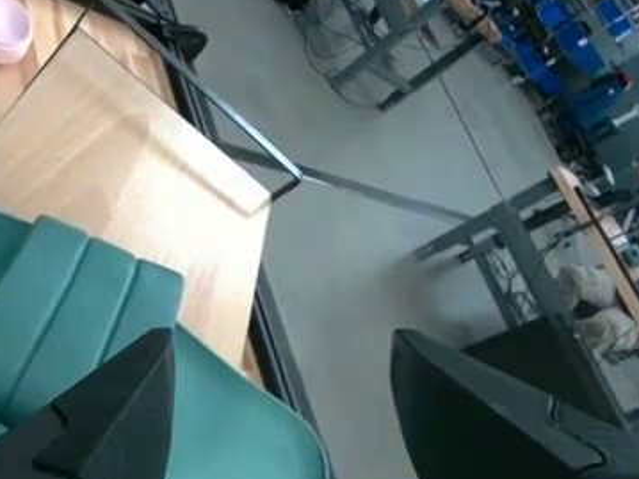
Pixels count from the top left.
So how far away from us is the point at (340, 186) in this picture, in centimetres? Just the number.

299.4

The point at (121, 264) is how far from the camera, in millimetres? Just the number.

247

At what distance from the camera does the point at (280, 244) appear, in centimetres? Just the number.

236.7

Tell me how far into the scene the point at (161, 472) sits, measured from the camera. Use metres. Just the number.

0.090

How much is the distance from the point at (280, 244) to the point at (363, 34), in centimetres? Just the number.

171.0

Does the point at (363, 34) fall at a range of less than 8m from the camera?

Yes.

